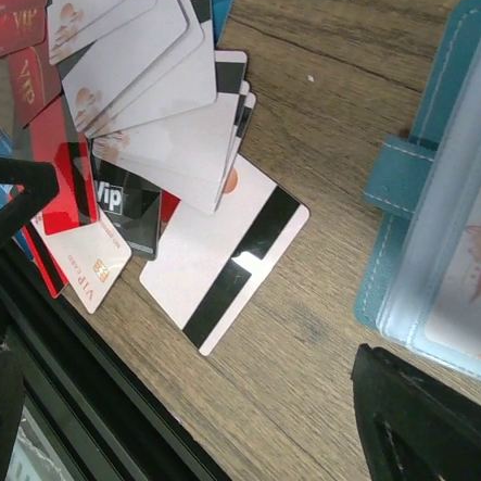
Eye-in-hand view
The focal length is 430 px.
Query: With columns numbered from the right edge, is the column shift that would bring the red VIP card at (16, 30) to the centre positive or negative?
Result: Negative.
Query: To crop this photo so the red VIP card at (16, 30) stays in but the white VIP card at (215, 258) is cut off, which side should I trim from, left or right?
Result: Right.
